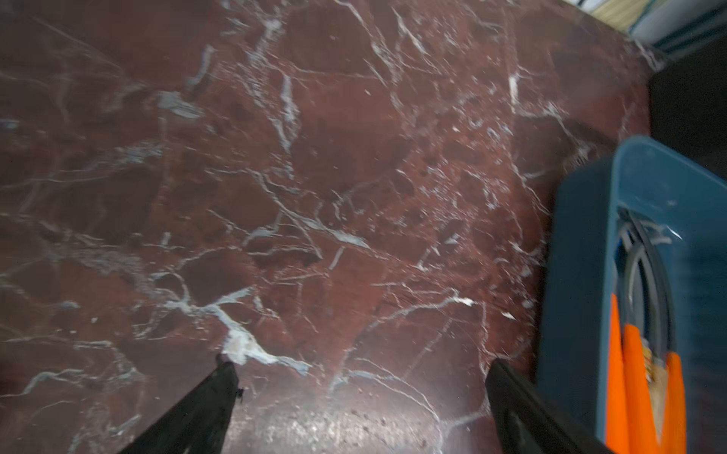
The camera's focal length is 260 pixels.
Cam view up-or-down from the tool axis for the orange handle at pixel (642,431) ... Down
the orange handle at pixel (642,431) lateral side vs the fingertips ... Right
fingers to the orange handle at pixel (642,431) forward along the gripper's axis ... 0.06m
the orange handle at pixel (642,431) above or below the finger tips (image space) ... Below
